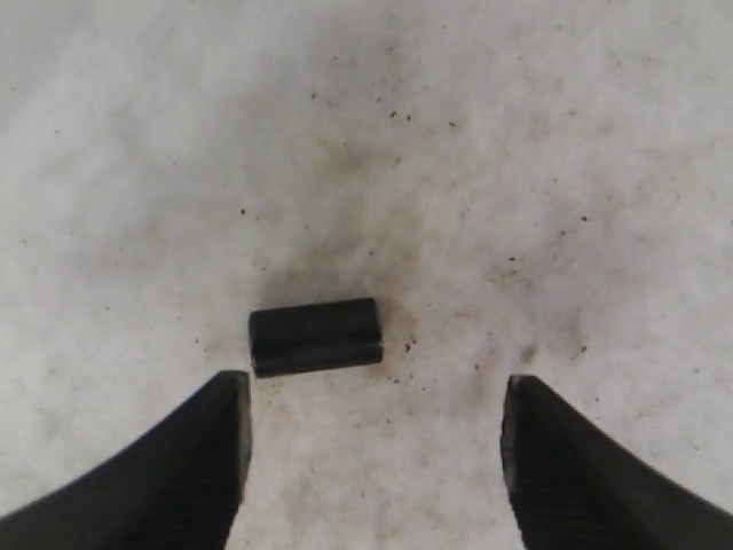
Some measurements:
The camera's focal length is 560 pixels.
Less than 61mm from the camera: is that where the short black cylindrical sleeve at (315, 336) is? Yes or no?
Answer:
No.
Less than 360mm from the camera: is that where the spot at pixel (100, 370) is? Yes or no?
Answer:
Yes.
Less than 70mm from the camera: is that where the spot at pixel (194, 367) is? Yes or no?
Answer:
No.
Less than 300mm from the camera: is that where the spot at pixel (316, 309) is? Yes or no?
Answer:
Yes.
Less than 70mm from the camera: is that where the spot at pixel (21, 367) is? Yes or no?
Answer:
No.
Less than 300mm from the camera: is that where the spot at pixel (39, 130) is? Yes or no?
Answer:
Yes.
